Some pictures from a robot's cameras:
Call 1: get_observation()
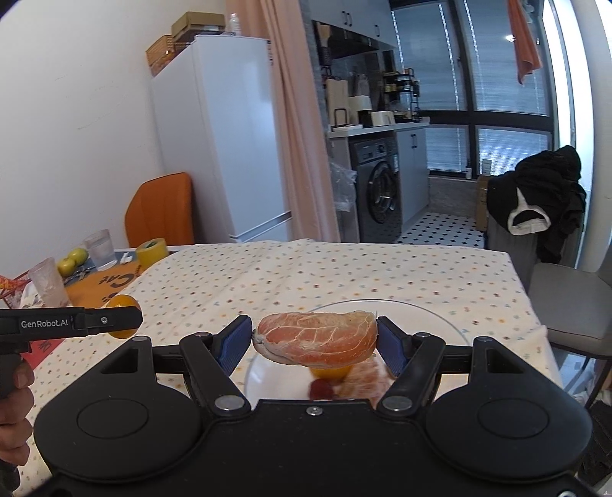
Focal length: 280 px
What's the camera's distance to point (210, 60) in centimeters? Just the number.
86.4
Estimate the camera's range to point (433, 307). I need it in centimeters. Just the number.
33.7
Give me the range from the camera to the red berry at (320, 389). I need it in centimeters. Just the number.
23.4
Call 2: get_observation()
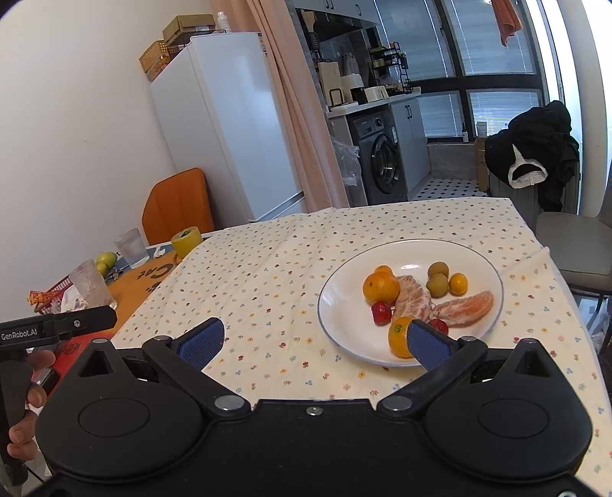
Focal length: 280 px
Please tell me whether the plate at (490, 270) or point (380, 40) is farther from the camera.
point (380, 40)
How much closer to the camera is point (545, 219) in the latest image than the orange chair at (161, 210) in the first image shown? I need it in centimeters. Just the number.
31.5
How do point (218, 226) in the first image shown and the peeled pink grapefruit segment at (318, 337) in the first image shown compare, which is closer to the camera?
peeled pink grapefruit segment at (318, 337) in the first image shown
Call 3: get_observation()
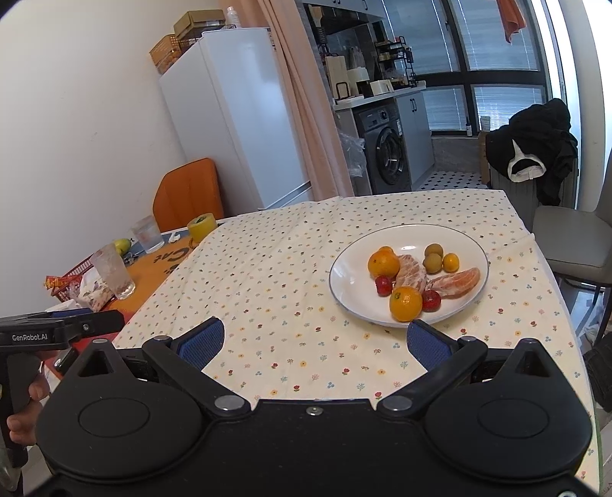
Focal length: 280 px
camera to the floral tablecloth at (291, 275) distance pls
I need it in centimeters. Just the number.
47.0
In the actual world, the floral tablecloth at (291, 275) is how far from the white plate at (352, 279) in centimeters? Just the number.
12.2
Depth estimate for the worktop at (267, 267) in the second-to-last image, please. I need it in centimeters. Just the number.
49.3
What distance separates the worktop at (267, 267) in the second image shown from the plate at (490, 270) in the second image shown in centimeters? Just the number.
35.3
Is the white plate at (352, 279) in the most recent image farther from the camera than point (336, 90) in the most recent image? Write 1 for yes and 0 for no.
0
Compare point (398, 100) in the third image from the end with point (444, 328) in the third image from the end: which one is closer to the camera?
point (444, 328) in the third image from the end
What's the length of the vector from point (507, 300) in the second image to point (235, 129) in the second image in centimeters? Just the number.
110.3
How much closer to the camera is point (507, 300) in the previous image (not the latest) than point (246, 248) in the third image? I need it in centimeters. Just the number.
32.8
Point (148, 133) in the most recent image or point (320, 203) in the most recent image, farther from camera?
point (148, 133) in the most recent image
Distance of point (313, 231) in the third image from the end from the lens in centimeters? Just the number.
138.9
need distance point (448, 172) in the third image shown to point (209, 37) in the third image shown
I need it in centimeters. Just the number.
244.2
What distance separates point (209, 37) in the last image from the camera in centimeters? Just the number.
87.2
